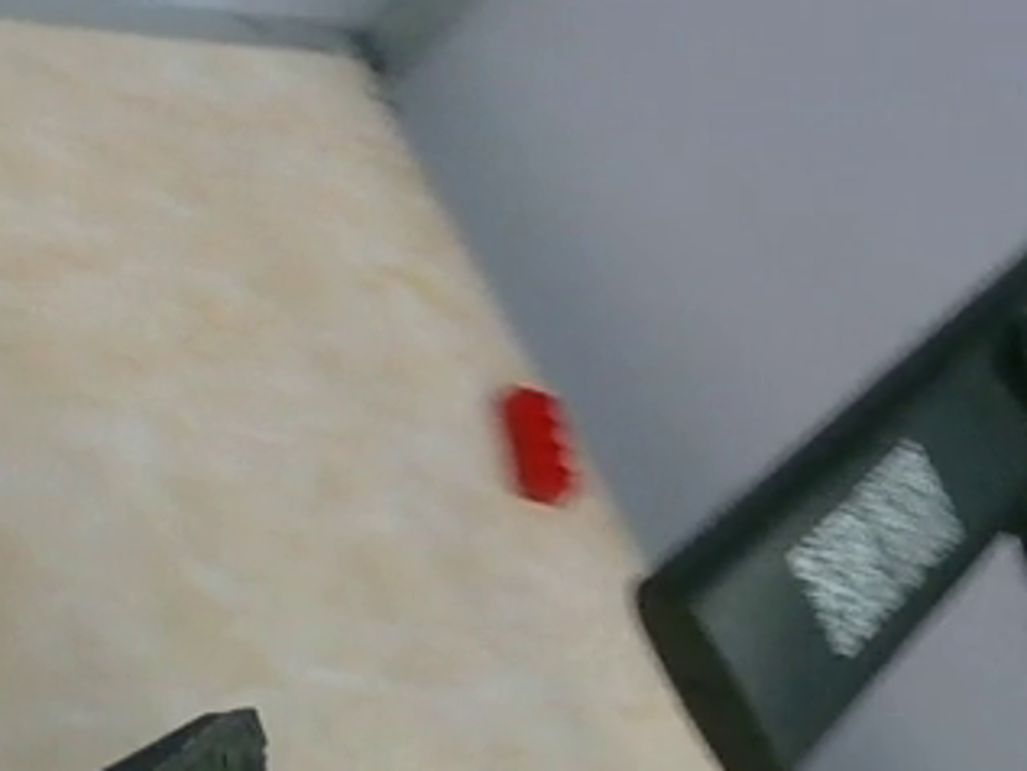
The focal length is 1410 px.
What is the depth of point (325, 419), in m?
0.691
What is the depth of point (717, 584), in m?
0.211
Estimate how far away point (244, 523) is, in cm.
62.3
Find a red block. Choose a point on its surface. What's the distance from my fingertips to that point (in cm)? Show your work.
Where the fingertips would meet: at (654, 756), depth ≈ 14.9 cm
Red block: at (542, 445), depth ≈ 78.2 cm
Forward = object depth - fingertip depth = 78.2 - 14.9 = 63.3 cm
Right of the fingertips ≈ -6.2 cm
Down from the fingertips ≈ -9.1 cm
Total distance = sqrt(forward^2 + right^2 + down^2) = sqrt(63.3^2 + (-6.2)^2 + (-9.1)^2) = 64.3 cm
